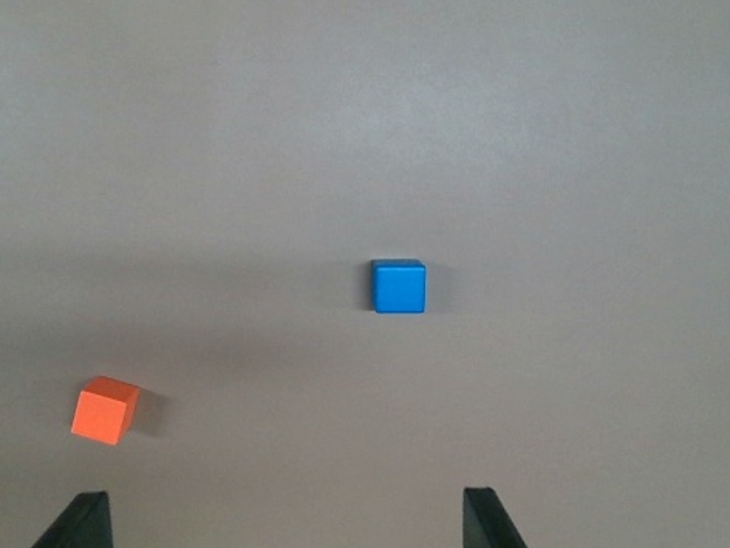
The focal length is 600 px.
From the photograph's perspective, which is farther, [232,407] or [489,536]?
[232,407]

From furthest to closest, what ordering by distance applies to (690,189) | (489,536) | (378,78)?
(690,189)
(378,78)
(489,536)

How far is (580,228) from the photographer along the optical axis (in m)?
0.66

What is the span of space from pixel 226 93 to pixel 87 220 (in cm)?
20.0

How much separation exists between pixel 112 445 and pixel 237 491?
0.500 feet

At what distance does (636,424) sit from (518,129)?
36.2 cm

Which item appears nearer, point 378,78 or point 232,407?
point 378,78

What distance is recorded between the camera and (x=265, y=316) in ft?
2.13

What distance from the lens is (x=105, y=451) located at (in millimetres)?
661

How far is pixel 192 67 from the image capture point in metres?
0.60

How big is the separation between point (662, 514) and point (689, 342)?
0.21m

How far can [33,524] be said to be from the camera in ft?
2.19

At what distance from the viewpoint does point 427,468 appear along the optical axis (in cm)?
69.0

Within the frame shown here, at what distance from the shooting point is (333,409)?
2.201 feet

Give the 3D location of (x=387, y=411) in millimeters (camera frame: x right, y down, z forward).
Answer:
(24, 154, 675)

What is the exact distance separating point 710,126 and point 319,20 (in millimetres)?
423

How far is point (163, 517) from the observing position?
678mm

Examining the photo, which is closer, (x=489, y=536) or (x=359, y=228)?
(x=489, y=536)

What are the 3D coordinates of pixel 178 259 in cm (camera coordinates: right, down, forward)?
(-20.0, -1.6, 63.2)

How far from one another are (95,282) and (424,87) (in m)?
0.41

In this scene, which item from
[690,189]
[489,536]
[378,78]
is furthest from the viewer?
[690,189]

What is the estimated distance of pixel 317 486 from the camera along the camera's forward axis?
685 millimetres

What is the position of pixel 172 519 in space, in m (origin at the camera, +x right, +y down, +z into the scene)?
(-0.225, 0.286, 0.679)
